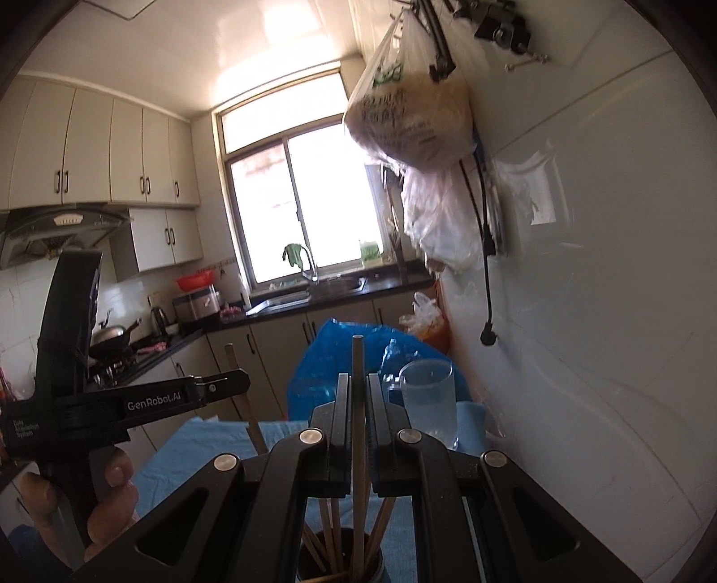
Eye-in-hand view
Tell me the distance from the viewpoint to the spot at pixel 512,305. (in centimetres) I'd say 44.0 cm.
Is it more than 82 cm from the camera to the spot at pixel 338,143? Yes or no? Yes.
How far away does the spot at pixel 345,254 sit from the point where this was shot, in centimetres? Its depth is about 200.2 cm.
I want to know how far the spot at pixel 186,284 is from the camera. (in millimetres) 1790 mm.
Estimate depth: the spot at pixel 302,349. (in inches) Approximately 60.4 in.
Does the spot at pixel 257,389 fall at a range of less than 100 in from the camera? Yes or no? Yes.
